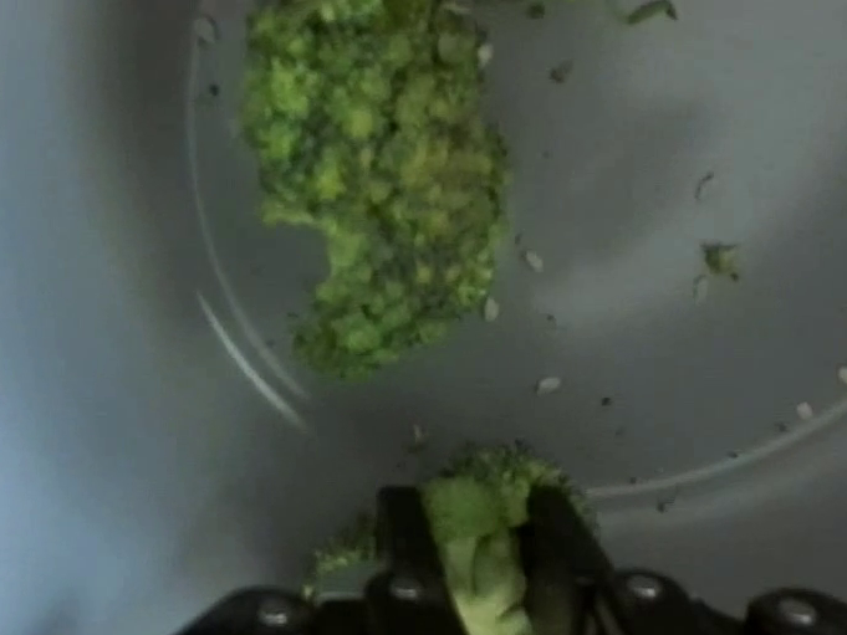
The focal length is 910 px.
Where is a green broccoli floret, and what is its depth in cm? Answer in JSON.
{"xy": [376, 144], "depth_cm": 13.9}
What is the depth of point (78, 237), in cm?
15.8
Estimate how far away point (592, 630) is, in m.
0.13
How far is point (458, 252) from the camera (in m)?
0.15
